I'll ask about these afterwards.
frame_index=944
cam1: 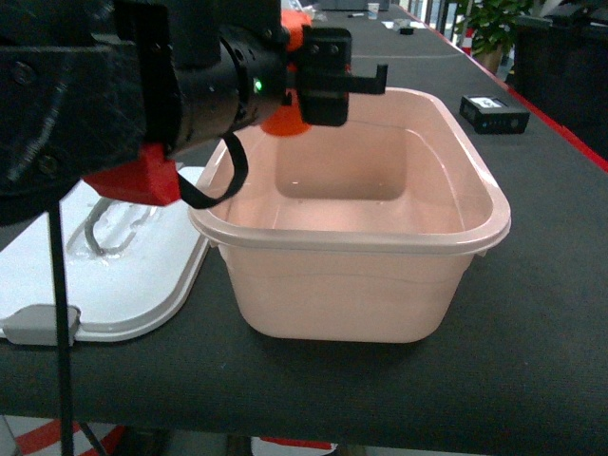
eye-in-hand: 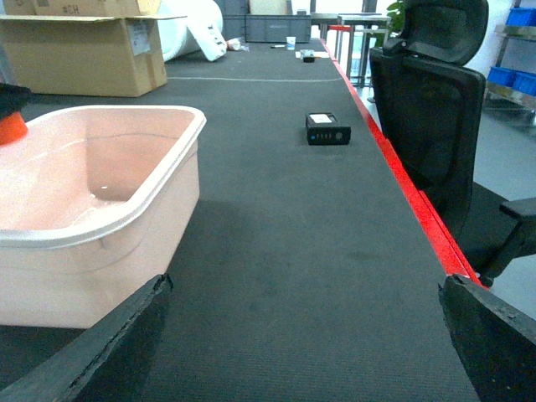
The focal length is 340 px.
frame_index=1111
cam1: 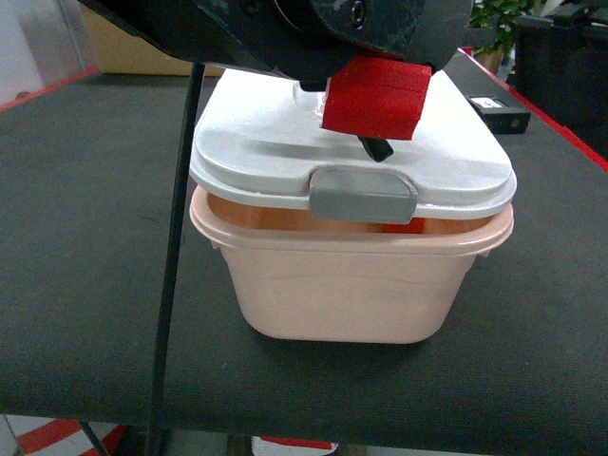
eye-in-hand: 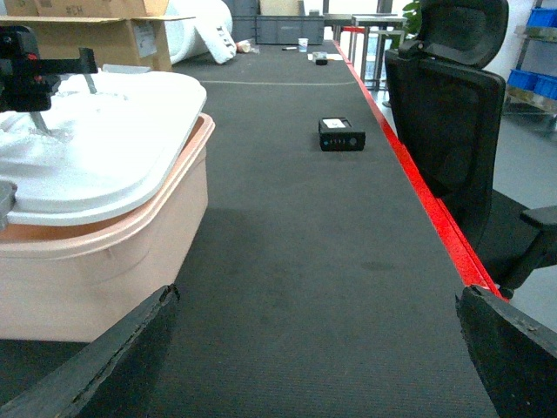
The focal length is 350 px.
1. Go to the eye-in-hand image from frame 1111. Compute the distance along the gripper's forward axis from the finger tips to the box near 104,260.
13.0 centimeters
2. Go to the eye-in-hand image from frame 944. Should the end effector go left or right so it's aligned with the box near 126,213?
left
